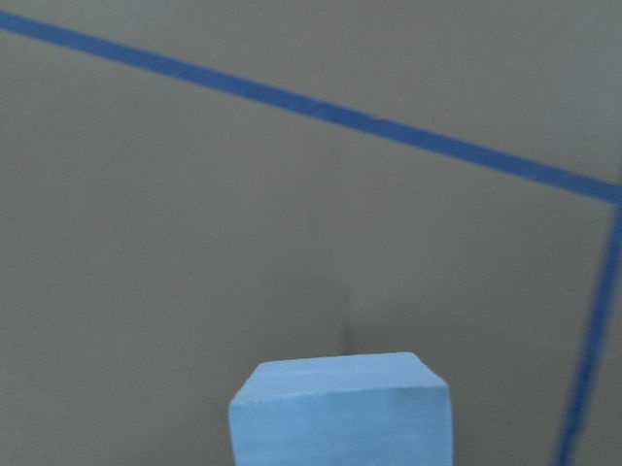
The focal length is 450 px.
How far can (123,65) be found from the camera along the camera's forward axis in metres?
0.23

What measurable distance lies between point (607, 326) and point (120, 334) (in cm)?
23.0

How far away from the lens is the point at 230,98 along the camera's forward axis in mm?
227

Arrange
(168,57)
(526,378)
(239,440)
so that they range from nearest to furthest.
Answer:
1. (239,440)
2. (526,378)
3. (168,57)

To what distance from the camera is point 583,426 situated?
20.5 cm

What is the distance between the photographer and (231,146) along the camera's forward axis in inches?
8.84

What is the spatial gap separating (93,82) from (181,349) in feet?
0.47

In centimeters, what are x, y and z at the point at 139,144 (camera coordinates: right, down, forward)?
(-8.6, -4.6, 22.6)

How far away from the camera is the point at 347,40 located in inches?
9.03

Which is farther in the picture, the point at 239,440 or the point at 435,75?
the point at 435,75

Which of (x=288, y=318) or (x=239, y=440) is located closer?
(x=239, y=440)

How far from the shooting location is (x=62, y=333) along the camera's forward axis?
0.22 metres

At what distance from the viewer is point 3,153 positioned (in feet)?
0.75

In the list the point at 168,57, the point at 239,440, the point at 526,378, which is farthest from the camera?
the point at 168,57

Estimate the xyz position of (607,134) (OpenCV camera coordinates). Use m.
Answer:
(0.146, -0.049, 0.220)

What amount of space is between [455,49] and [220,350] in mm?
189

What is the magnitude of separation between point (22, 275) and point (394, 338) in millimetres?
182

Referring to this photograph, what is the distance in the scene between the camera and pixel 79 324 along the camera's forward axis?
216 millimetres

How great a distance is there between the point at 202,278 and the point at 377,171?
10.0 centimetres

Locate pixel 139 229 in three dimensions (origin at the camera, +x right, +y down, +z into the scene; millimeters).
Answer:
(-84, -3, 221)

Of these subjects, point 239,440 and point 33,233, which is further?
point 33,233

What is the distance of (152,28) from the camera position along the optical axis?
233 millimetres

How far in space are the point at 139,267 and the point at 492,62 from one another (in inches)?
7.95
